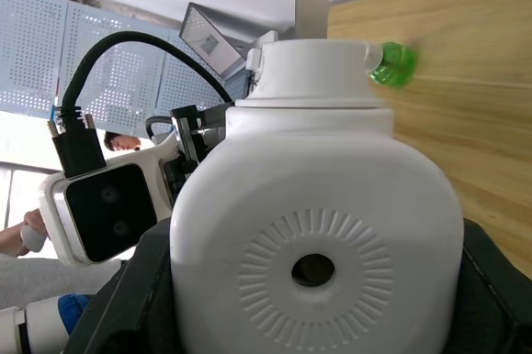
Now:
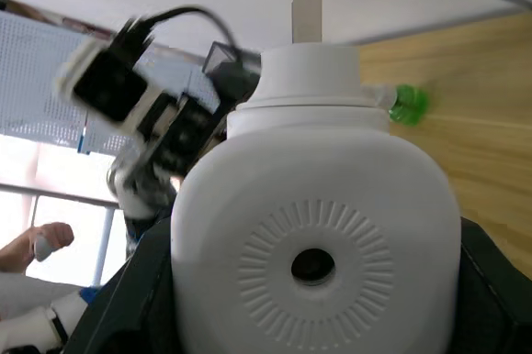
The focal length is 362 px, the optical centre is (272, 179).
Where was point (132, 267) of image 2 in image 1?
on the gripper
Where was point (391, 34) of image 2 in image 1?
out of view
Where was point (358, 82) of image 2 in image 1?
on the gripper
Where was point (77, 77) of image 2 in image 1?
moved
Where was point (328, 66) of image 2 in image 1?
moved
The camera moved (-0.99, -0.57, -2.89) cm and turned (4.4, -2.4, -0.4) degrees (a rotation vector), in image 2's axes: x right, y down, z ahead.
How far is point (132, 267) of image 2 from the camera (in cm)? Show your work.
Match in image 1: it moves with the camera, so can't triangulate
Depth ~ 6.9 cm
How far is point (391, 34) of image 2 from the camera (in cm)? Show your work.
Match in image 1: out of view, so can't triangulate
Depth ~ 50.7 cm
